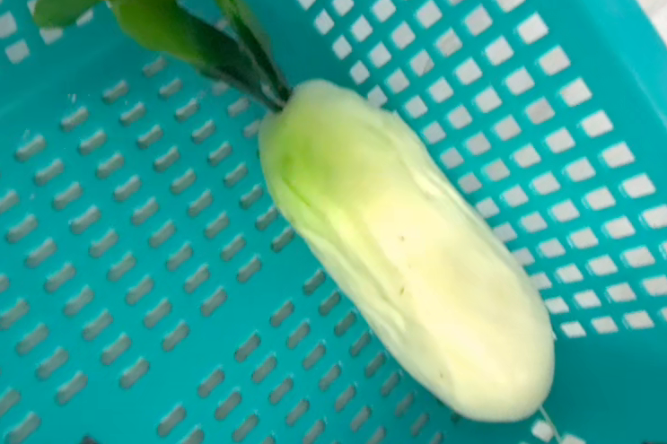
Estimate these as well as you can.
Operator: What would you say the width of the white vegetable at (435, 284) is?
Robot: 4.6 centimetres
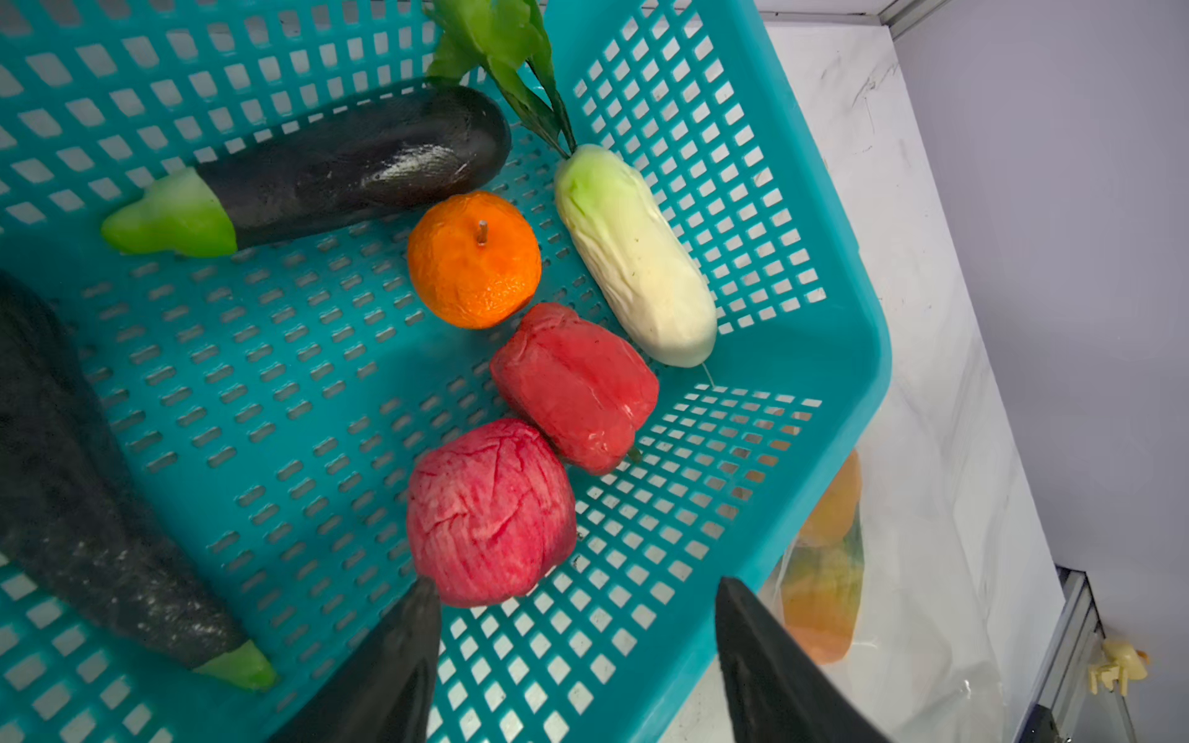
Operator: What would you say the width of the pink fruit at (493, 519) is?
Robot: 6.3 centimetres
